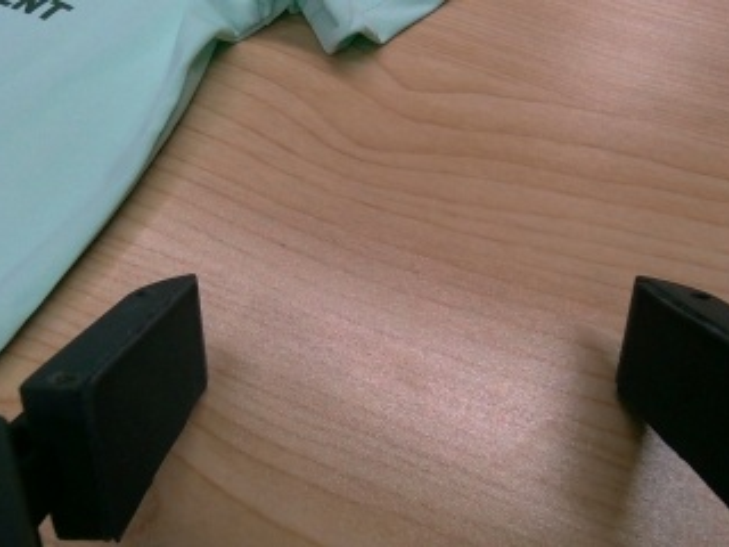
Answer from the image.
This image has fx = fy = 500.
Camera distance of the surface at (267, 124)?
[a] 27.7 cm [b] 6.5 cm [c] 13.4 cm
c
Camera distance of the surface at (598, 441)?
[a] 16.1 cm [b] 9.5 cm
b
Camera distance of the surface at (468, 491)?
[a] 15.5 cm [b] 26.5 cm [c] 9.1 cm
c
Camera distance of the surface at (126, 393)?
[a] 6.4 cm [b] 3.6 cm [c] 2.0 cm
a
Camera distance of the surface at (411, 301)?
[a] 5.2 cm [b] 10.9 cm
b
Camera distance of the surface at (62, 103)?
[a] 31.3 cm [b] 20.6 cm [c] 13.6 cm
c
